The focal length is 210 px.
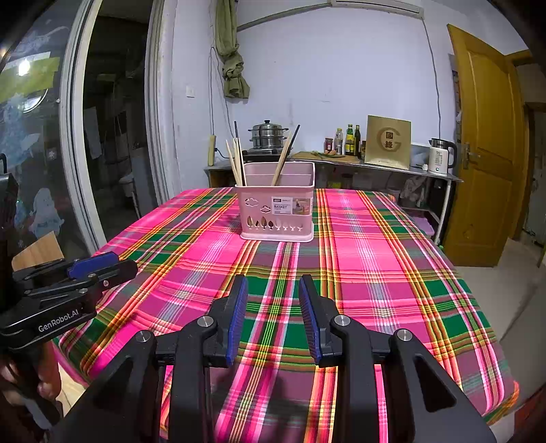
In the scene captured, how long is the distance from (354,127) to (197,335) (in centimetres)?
174.5

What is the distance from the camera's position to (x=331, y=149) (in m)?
1.559

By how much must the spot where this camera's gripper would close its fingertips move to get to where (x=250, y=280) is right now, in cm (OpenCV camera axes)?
(-3.2, 4.0, 17.4)

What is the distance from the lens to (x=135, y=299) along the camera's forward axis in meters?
0.258

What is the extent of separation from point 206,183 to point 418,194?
163.2 cm

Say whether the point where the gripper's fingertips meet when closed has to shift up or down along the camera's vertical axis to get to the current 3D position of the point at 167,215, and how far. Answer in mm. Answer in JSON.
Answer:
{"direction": "up", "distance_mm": 74}

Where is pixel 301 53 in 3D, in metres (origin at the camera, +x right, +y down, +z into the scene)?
(0.248, -1.461, 1.280)

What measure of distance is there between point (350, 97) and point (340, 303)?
167.0 cm

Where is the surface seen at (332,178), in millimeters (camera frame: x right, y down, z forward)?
(474, -388, 1559)

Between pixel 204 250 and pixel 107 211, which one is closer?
pixel 204 250

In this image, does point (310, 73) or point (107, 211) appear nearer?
point (310, 73)

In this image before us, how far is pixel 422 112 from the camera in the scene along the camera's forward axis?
1.170 m

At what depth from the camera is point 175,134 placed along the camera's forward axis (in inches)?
44.68

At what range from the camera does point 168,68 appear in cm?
92.9

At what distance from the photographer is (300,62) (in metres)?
1.326

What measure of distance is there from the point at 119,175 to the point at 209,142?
7.110ft

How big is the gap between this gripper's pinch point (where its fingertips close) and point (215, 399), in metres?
0.134

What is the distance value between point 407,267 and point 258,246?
0.270m

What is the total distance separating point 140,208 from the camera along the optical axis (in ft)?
6.160

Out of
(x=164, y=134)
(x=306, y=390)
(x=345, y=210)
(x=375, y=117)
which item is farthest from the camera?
(x=164, y=134)

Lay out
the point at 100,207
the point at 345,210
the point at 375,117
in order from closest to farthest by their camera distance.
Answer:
1. the point at 345,210
2. the point at 375,117
3. the point at 100,207

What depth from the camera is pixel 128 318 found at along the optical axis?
0.222 m

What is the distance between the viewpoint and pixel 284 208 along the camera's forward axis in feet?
1.247

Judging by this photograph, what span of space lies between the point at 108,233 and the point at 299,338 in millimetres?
2772

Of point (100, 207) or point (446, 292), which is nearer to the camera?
point (446, 292)

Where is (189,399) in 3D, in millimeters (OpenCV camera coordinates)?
(-22, 46, 38)

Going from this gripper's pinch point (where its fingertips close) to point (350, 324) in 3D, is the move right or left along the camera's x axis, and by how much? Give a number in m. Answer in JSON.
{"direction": "right", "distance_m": 0.031}
